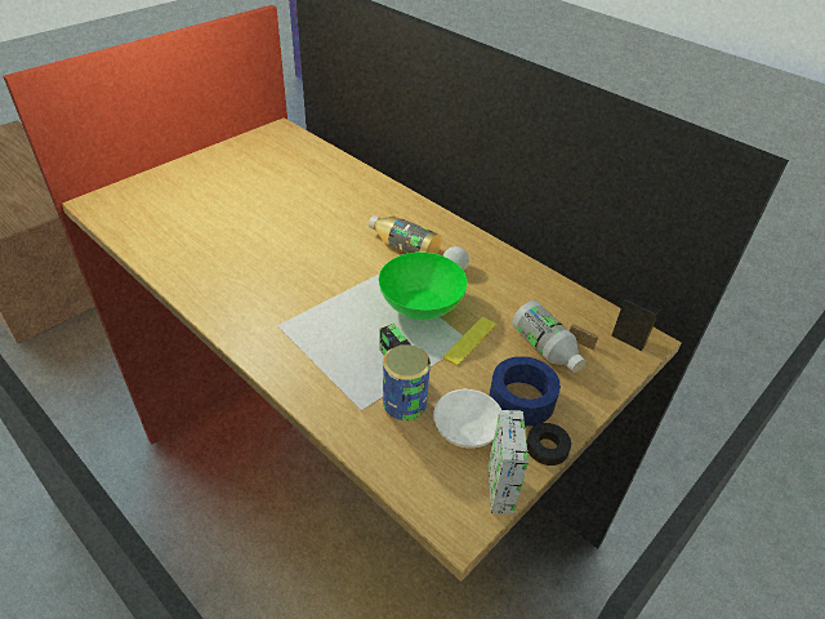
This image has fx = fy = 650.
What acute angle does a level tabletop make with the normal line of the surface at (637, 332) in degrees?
Approximately 0 deg.
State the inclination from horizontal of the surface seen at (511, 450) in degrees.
Approximately 0 deg.
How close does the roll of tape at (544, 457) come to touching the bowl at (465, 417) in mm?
Approximately 44mm.
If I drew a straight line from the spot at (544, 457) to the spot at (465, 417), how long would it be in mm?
Approximately 144mm.
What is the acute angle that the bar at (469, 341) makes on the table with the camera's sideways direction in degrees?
Approximately 53 deg.
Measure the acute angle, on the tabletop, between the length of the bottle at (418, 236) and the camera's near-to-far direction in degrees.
Approximately 59 deg.
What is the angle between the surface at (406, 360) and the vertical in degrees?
Approximately 90 deg.
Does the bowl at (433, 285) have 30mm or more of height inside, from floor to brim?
Yes.
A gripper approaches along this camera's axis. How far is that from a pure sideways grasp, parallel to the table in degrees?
Approximately 43 deg.
